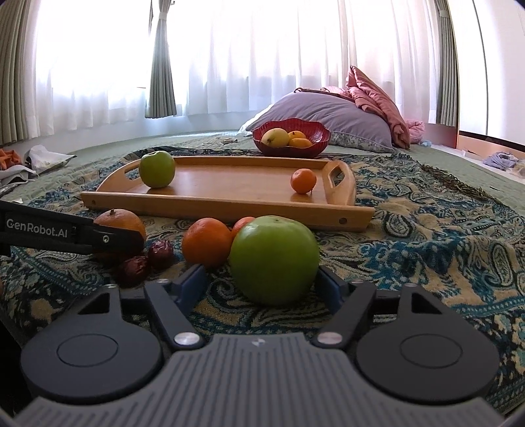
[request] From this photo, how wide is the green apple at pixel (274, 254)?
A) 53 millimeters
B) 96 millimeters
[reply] A
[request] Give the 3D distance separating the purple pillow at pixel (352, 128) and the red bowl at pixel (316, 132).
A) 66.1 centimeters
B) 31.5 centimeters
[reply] B
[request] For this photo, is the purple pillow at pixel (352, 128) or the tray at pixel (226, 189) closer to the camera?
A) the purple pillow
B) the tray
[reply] B
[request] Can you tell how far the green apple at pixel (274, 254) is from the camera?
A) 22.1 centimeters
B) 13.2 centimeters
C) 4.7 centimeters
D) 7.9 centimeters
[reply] B
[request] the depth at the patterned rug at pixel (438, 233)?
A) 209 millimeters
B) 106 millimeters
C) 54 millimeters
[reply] A
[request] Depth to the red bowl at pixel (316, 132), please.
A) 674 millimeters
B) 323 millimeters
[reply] A
